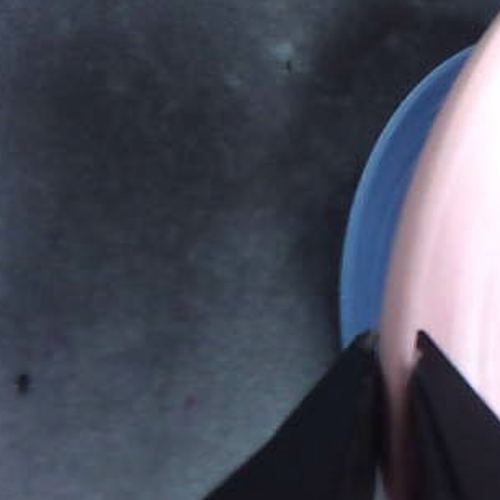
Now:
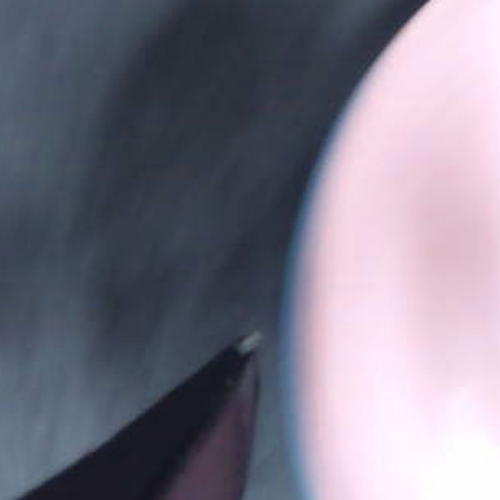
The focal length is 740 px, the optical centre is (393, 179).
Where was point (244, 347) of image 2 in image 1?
on the gripper
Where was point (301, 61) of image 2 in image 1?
[328, 122]
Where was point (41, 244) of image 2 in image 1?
[156, 251]
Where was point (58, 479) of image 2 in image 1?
on the gripper
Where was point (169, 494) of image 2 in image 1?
on the gripper
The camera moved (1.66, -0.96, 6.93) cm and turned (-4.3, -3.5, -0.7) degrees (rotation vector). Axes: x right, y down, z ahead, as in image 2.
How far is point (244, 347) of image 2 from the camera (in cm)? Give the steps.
Match in image 1: it moves with the camera, so can't triangulate
Depth ≈ 11.7 cm
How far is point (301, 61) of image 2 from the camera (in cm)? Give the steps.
Match in image 1: (328, 122)
Lens distortion: small
With the camera's turn undone = (328, 122) rotated by (4.3, 3.5, 0.7) degrees = (374, 65)
Parallax in x = 374 - 301 = 73 px
Pixels from centre = 374 - 393 = -19 px
Depth = (focal length · move right - pixels from centre · move ahead) / parallax = (740 · 1.66 - (-19) · 6.93) / 73 = (1228.4 - (-131.67)) / 73 = 1360.07 / 73 = 18.6 cm
